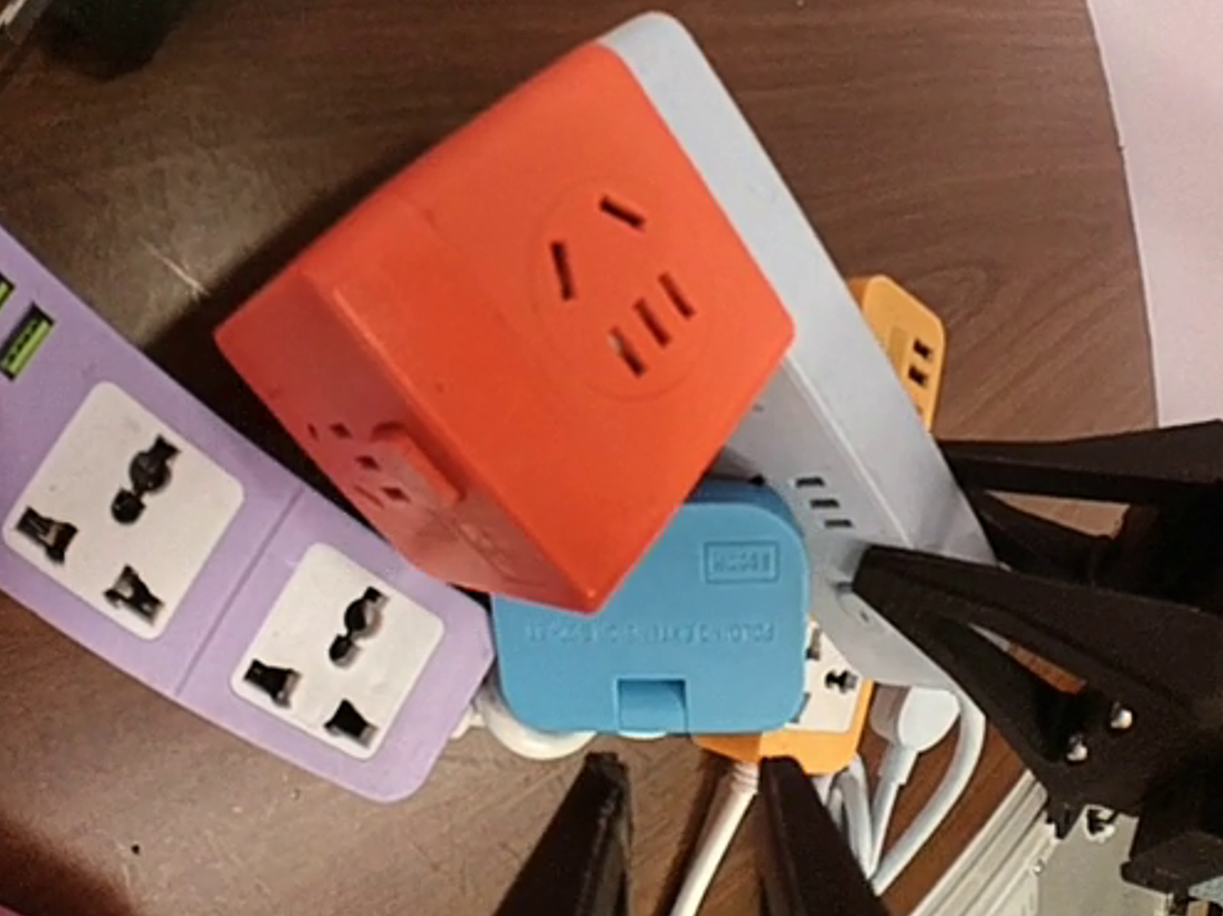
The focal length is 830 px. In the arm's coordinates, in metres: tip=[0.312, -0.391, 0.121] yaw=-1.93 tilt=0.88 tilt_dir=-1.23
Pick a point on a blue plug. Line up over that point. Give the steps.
Blue plug: pixel (647, 632)
Where the gripper would land: (416, 652)
Error right in the picture: about 0.039 m
Error up in the picture: about 0.004 m
Picture right, in the arm's axes = (cos(yaw), sin(yaw)) = (cos(-1.93), sin(-1.93)) = (-0.352, -0.936)
Picture up, in the arm's axes = (-sin(yaw), cos(yaw)) = (0.936, -0.352)
Move = error right * picture right + error up * picture up = 0.039 * (-0.352, -0.936) + 0.004 * (0.936, -0.352) = (-0.010, -0.038) m
Target = tip + move = (0.312, -0.391) + (-0.010, -0.038) = (0.302, -0.429) m
Length of the move = sqrt((-0.010)^2 + (-0.038)^2) = 0.039 m
Lined up already (within 0.02 m)? 0.039 >= 0.02, so no
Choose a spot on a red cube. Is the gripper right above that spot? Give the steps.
Red cube: pixel (528, 323)
Where the gripper would land: (416, 652)
Error right in the picture: about -0.013 m, ignoring height (the point only appears right of the landing spot because of the viewpoint)
Error up in the picture: about 0.058 m
Picture right, in the arm's axes = (cos(yaw), sin(yaw)) = (cos(-1.93), sin(-1.93)) = (-0.352, -0.936)
Picture up, in the arm's axes = (-sin(yaw), cos(yaw)) = (0.936, -0.352)
Move = error right * picture right + error up * picture up = -0.013 * (-0.352, -0.936) + 0.058 * (0.936, -0.352) = (0.059, -0.008) m
Target = tip + move = (0.312, -0.391) + (0.059, -0.008) = (0.371, -0.399) m
Length of the move = sqrt(0.059^2 + (-0.008)^2) = 0.060 m
Lined up (within 0.02 m)? 0.060 >= 0.02, so no
